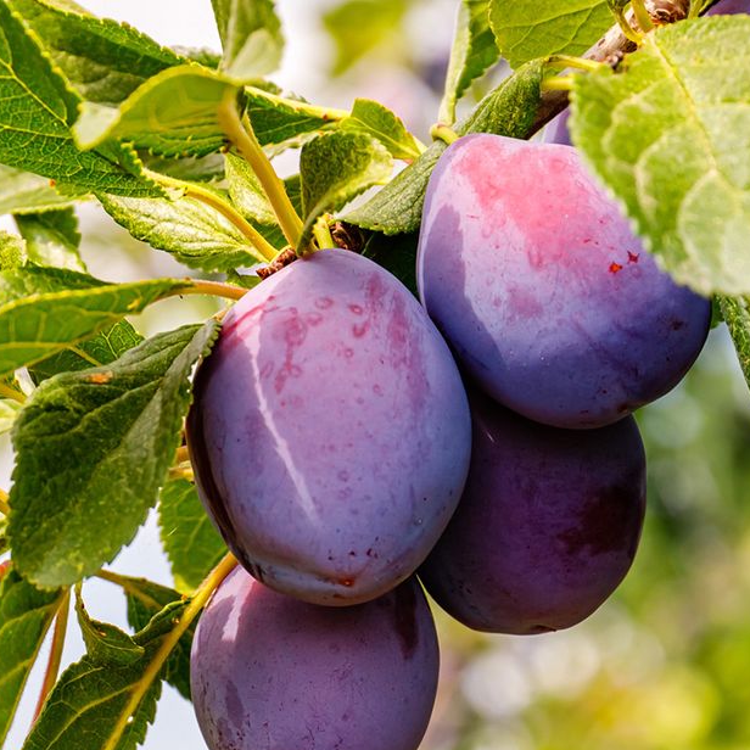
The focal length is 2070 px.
Estimate the camera's range to the plum at (330, 431). I need it in inches. Answer in JSON.
Answer:
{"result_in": 11.0}
What's the length of the vector from pixel (116, 735) to the plum at (330, 431) in inches? Answer in JSON.
Answer:
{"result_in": 2.7}
Kindly provide the distance between pixel (270, 480) and pixel (576, 255). I need it in inches. Answer in JSON.
Answer:
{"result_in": 2.1}
what is distance of pixel (576, 255) to the camera
I need it in inches. Answer in JSON.
Answer:
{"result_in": 11.4}
Give me the depth of pixel (116, 735). I need it in inches. Answer in JSON.
Answer:
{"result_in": 12.5}
Give me the range from the camera to pixel (270, 480). I need it in inches. Answer in JSON.
Answer:
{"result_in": 11.0}
Tell me the distance between the camera and pixel (712, 189). I need it in inches. Answer in JSON.
Answer:
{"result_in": 10.0}
